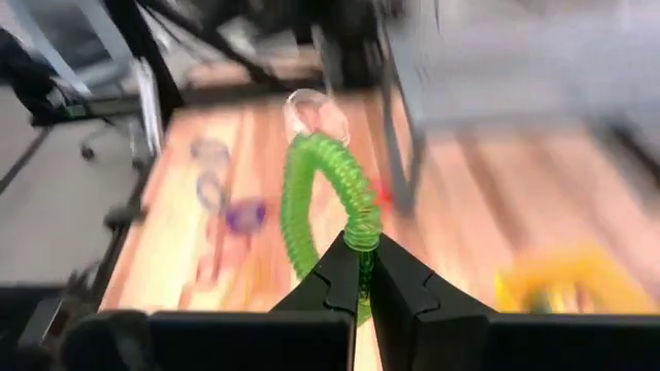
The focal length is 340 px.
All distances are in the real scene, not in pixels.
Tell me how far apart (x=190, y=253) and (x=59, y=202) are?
175.0cm

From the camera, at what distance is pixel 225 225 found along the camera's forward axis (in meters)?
0.46

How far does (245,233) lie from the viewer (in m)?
0.45

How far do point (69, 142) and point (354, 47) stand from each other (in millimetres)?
2179

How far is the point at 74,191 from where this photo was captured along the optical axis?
1744mm

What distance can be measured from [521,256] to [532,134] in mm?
233

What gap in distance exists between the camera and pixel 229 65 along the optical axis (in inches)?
28.49

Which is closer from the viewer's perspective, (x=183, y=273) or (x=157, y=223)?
(x=183, y=273)

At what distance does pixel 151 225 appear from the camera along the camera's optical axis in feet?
1.55

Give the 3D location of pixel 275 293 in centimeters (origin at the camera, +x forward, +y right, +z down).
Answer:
(39.0, -6.3, 12.4)

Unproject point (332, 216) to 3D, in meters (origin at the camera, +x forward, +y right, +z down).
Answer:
(0.456, 0.003, 0.040)

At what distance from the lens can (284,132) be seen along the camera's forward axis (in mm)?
587

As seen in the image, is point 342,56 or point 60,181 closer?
point 342,56

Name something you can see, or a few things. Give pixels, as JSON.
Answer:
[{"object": "green coiled rubber band", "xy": [321, 176]}]

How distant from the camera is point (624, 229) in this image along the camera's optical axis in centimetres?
40.3

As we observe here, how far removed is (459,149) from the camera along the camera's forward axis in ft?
1.70

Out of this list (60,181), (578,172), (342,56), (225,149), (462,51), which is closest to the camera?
(462,51)

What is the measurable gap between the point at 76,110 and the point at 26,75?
93mm
